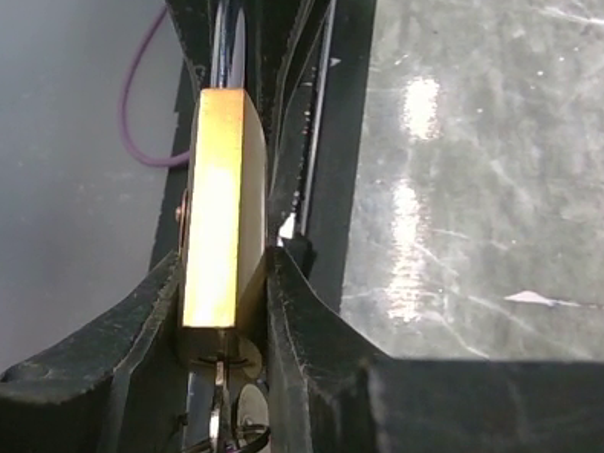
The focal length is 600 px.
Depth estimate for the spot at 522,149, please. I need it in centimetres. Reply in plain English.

From where the picture was taken, the spot at 522,149 is about 39.3 cm away.

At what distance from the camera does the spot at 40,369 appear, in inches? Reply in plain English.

The estimated depth of the spot at 40,369 from the camera is 2.9 in.

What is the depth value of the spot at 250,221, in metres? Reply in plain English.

The depth of the spot at 250,221 is 0.104 m.

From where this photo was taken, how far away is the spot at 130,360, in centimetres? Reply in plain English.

In camera coordinates, the spot at 130,360 has a depth of 8.3 cm.

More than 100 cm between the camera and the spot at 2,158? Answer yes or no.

no

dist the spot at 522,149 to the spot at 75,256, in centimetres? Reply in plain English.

The 3D distance between the spot at 522,149 and the spot at 75,256 comes to 35.8 cm.

